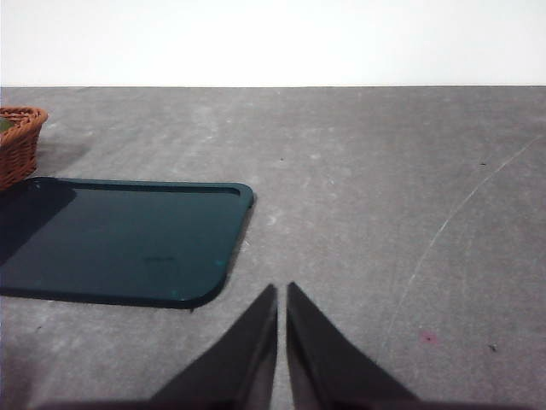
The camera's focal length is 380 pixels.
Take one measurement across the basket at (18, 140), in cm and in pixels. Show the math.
Actual size ≈ 8.6 cm
Edge pixels: (23, 107), (23, 178)
Size in pixels = 178 - 107 = 71 px
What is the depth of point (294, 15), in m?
0.637
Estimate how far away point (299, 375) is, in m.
0.095
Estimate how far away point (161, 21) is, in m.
0.669
